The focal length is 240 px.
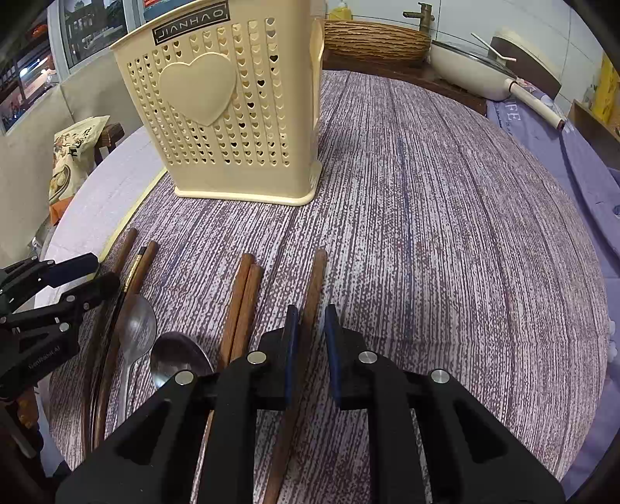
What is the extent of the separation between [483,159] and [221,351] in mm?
342

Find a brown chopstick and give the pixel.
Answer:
(316,279)

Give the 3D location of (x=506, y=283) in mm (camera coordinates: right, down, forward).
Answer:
(149, 26, 134)

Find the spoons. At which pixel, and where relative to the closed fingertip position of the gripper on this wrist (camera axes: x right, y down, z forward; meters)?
(135,330), offset (-0.112, 0.014, -0.013)

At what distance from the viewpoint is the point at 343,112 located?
28.5 centimetres

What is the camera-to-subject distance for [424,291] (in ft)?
0.45

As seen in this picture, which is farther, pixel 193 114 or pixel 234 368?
pixel 193 114

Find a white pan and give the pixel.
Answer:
(476,74)

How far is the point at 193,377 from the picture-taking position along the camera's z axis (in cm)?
6.3

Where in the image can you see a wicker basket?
(372, 41)

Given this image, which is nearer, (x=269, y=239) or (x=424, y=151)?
(x=269, y=239)

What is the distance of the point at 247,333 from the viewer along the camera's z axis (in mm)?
123

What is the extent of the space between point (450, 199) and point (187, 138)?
22.1cm

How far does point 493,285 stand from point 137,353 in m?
0.25

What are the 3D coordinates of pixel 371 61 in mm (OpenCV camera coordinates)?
(187, -575, 541)

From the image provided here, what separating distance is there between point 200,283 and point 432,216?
0.18m

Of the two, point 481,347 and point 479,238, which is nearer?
point 481,347

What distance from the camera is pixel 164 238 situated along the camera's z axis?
16.8cm

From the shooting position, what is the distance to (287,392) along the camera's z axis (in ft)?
0.21

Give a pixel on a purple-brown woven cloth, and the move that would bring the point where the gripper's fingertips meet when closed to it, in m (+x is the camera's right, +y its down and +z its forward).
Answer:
[445, 233], offset (0.103, -0.050, 0.033)

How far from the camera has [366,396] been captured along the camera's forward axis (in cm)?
6.3

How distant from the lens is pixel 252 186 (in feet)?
0.57
